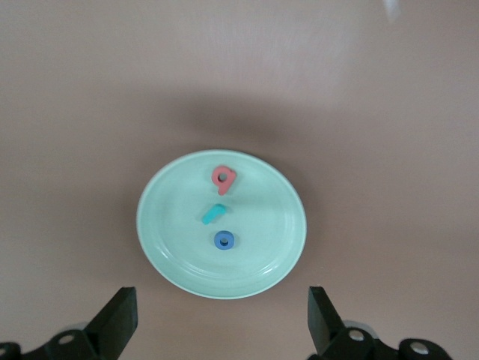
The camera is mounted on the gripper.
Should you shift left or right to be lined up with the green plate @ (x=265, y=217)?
right
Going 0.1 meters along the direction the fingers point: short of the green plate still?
Yes.
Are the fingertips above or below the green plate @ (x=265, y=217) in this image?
Below.
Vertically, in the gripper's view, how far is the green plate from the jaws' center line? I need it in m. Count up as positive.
0.003
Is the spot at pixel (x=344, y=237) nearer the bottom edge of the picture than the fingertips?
No.
